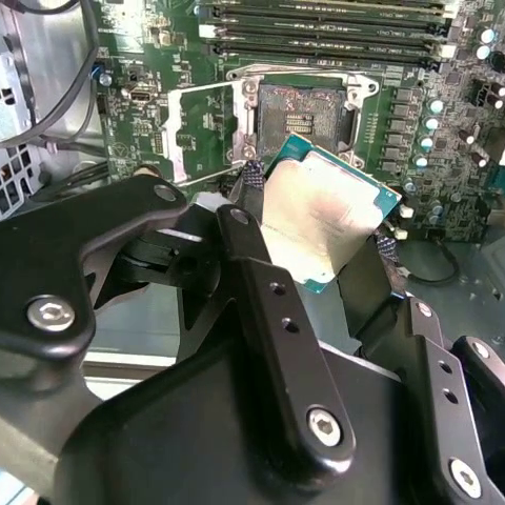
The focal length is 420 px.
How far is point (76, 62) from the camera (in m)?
0.291
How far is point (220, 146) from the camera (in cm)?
30.9
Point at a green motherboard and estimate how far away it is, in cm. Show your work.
Pixel: (216, 79)
Edge pixels: (102, 120), (501, 120)
Size in the image = 501 - 102 = 399 px
Real size ~ 28.4 cm
Distance from the camera = focal length * real size / size in the image = 420 * 28.4 / 399 = 29.9 cm
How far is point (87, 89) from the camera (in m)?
0.300
